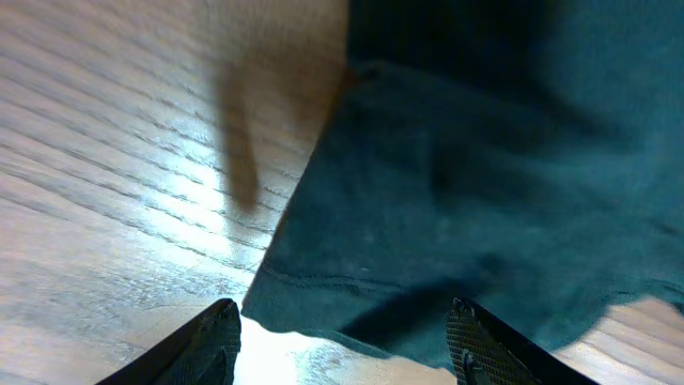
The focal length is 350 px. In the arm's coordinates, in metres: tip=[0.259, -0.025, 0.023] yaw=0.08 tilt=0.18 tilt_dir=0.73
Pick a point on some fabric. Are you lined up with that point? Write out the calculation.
Fabric: pixel (490, 191)
Spot straight below the gripper: (328, 254)
Gap right in the image: about 0.058 m
Gap up in the image: about 0.022 m
Image right, in the arm's axes = (cos(yaw), sin(yaw)) = (cos(0.08), sin(0.08)) = (0.997, 0.080)
Image up, in the arm's axes = (-sin(yaw), cos(yaw)) = (-0.080, 0.997)
Move = gap right * image right + gap up * image up = 0.058 * (0.997, 0.080) + 0.022 * (-0.080, 0.997) = (0.056, 0.027) m
New position = tip + move = (0.259, -0.025) + (0.056, 0.027) = (0.315, 0.002) m
Length of the move = sqrt(0.056^2 + 0.027^2) = 0.062 m
Lined up (within 0.02 m)? 0.062 >= 0.02, so no
